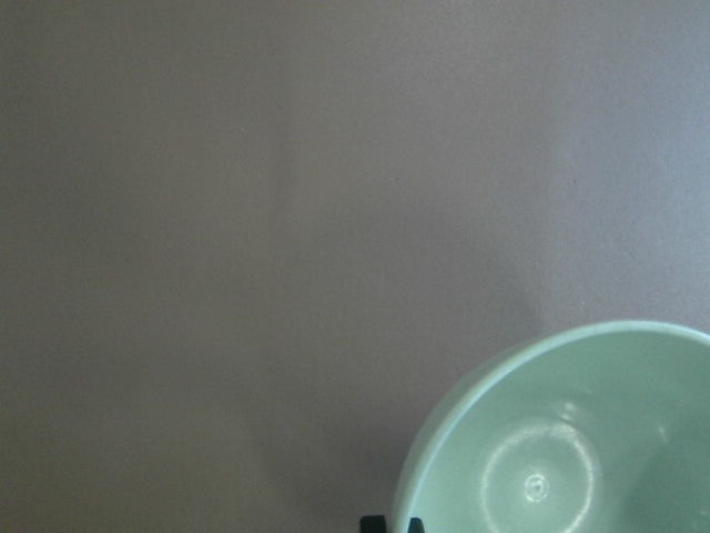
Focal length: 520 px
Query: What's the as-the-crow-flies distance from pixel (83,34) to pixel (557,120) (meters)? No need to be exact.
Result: 0.21
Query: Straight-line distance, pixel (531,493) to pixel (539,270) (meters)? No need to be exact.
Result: 0.10
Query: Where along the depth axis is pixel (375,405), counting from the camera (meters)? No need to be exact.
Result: 0.22
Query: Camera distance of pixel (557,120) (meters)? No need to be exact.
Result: 0.25
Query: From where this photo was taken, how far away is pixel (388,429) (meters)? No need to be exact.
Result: 0.22
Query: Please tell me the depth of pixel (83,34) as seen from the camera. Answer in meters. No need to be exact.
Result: 0.20
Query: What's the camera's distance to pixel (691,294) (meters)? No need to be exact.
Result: 0.26
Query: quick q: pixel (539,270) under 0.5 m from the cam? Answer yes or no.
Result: Yes
